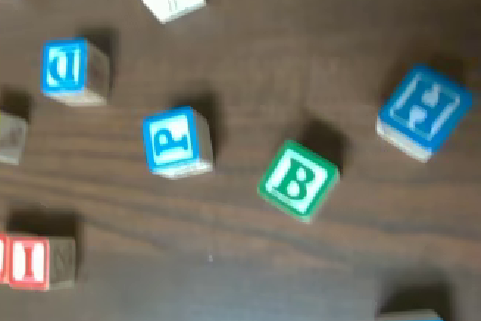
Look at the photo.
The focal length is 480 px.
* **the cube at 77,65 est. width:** 4.1 cm
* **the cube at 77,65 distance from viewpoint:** 28.0 cm
